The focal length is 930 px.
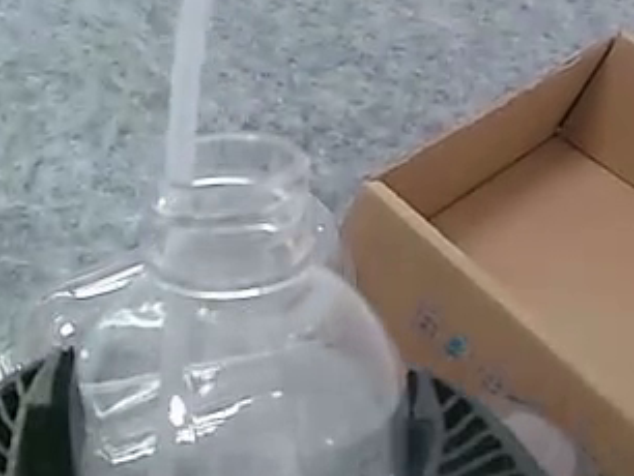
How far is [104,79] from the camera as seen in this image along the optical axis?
33.8 centimetres

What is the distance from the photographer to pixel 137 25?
1.194ft

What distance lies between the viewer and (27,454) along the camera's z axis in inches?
4.30

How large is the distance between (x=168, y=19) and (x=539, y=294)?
7.02 inches

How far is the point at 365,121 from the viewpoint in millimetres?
366

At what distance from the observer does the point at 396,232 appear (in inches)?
10.71

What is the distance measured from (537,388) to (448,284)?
1.39 inches

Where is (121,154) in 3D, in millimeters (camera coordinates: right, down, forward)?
(-67, -29, 317)

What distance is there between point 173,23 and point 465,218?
0.460ft

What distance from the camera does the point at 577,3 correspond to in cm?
46.7

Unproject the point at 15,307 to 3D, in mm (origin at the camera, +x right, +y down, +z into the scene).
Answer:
(-87, 20, 265)

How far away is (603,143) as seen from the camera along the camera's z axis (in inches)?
14.75

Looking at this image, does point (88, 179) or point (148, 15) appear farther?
point (148, 15)

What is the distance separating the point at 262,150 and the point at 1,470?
9.55 inches

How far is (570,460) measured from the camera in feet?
0.865

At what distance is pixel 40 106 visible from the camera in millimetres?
320

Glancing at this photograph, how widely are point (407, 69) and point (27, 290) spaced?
0.642ft

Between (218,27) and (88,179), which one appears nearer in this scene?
(88,179)

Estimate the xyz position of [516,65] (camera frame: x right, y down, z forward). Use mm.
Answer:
(87, -76, 419)

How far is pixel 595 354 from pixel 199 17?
7.80 inches
